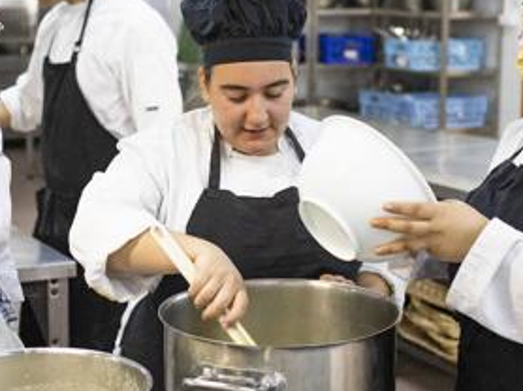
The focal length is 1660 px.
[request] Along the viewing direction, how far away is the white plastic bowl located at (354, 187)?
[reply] Approx. 2.60 m.
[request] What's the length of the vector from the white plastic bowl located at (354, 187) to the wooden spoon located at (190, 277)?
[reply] Approx. 0.32 m.
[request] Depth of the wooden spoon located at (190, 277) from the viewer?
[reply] Approx. 2.72 m.
